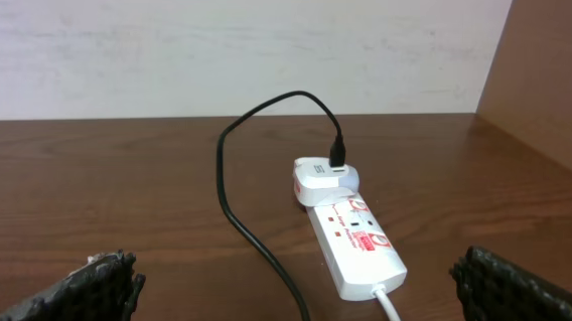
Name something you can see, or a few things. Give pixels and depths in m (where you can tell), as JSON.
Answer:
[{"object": "cable", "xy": [257, 241]}, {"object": "white adapter", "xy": [321, 178], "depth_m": 0.347}, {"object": "socket", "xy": [356, 239], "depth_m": 0.311}]

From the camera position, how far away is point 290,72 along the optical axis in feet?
1.951

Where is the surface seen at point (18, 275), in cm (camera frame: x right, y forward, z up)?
(-23.3, 28.3, -10.0)

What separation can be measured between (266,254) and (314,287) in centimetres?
5.7

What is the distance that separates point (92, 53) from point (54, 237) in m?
0.318

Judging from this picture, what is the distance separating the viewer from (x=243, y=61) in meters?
0.568

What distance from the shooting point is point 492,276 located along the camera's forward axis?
78 mm

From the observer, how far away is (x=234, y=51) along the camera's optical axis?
557 mm

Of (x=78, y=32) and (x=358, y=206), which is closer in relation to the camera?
(x=358, y=206)

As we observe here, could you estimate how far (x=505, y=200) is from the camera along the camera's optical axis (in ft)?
1.410

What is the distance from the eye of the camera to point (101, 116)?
1.842 feet

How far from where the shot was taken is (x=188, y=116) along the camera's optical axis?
0.596 metres

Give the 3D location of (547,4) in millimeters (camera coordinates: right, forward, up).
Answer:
(449, 555, 268)

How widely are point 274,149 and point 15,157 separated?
35.9 centimetres

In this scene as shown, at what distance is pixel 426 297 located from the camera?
28.9 centimetres

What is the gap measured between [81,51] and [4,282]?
367 millimetres

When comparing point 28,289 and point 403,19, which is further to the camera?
point 403,19

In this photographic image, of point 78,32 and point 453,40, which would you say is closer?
point 78,32
